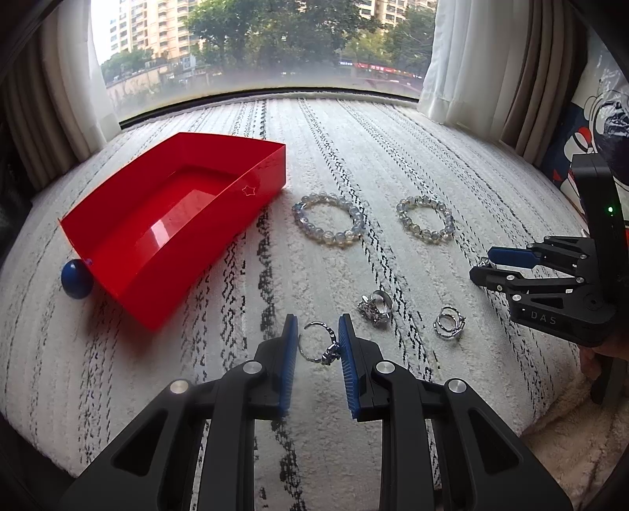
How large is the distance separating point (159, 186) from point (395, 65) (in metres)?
0.70

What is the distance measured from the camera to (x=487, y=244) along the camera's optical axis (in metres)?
0.22

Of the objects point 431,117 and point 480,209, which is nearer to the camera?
point 480,209

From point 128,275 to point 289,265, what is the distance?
151mm

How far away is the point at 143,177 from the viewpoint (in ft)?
0.77

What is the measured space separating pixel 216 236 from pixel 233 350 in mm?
88

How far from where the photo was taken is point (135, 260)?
18.5 centimetres

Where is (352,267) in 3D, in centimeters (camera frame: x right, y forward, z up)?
(3.1, 19.3, -0.4)

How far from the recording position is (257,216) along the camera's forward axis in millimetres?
228

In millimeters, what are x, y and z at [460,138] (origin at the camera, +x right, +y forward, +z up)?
(367, 464, 306)

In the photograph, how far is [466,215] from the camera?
0.25 meters

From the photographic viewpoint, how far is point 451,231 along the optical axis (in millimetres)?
223

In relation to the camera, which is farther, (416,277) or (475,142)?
(475,142)

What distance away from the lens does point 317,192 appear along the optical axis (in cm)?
25.6

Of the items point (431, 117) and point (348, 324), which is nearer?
point (348, 324)

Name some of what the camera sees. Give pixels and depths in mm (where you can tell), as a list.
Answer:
- rug [354, 157]: 318 mm
- thin silver ring [319, 347]
- blue ball [77, 279]
- open red box [172, 219]: 219 mm

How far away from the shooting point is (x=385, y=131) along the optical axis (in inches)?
16.11

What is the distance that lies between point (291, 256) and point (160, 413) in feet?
0.52
